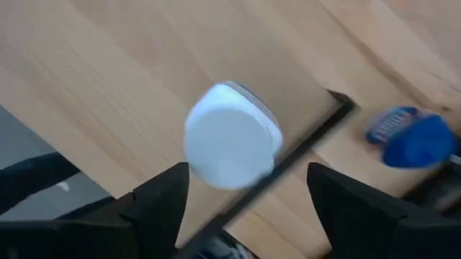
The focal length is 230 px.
how far left right up down to get on the white bottle at 233,137
I need it in inches. Tell me briefly.
Move the gripper 0.4 inches left and 0.8 inches up.
The white bottle at 233,137 — depth in inches? Tell me briefly.
Its depth is about 3.7 inches.
